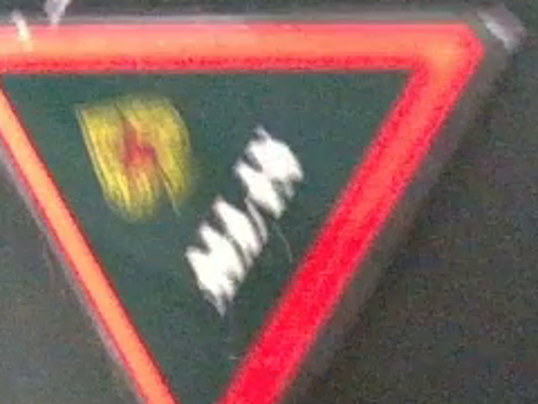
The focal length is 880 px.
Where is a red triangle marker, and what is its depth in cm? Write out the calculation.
Position in the image: (220, 173)
Edge pixels: (81, 293), (503, 64)
Span in pixels = √((503 − 81)² + (293 − 64)²) = 480 px
Real span ≈ 5.5 cm
Depth = focal length × real span / span in pixels = 880 × 5.5 / 480 = 10.1 cm
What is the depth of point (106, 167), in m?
0.100
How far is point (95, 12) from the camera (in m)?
0.110
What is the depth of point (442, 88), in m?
0.098
